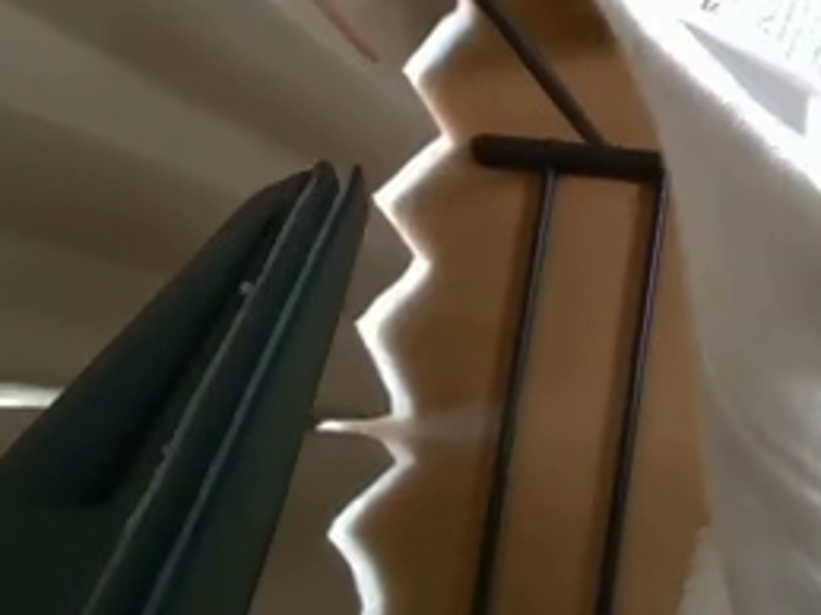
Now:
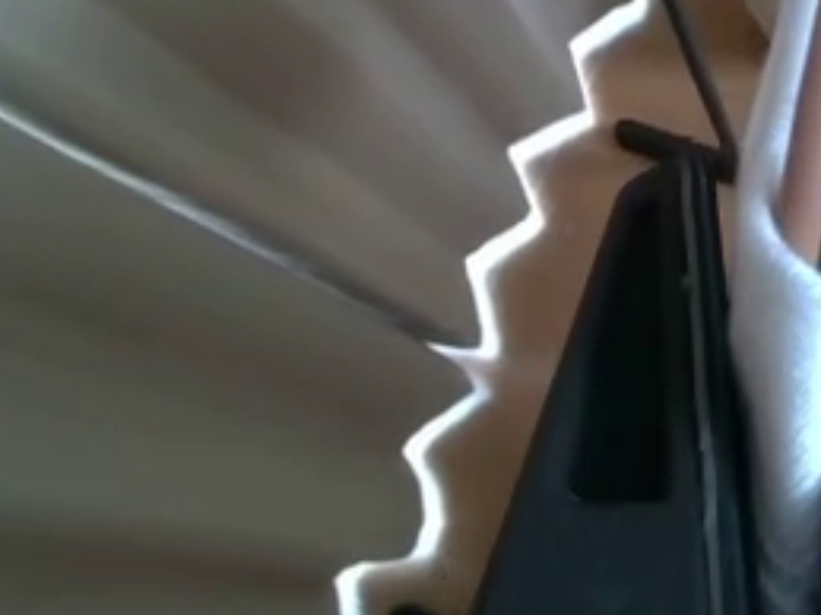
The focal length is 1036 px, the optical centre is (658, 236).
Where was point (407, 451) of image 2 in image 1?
[332, 536]
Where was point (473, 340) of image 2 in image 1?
[382, 407]
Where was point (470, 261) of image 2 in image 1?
[361, 326]
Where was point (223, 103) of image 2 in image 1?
[32, 254]
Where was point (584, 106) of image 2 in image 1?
[438, 131]
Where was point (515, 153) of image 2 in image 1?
[380, 199]
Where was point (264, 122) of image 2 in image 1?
[87, 259]
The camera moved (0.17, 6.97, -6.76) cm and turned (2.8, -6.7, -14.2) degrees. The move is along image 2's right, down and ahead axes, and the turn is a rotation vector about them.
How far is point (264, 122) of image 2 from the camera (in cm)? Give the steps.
In image 1: (87, 259)
Lens distortion: small
Without the rotation = (87, 259) rotated by (-2.8, 6.7, 14.2) degrees = (240, 188)
Shift in y = 188 − 122 = 66 px
Pixels from centre = 188 − 236 = -48 px
Depth = (focal length × move down − pixels from centre × move ahead) ÷ shift = (1036 × 6.97 − (-48) × (-6.76)) ÷ 66 = (7220.92 − 324.48) ÷ 66 = 6896.44 ÷ 66 = 104.5 cm
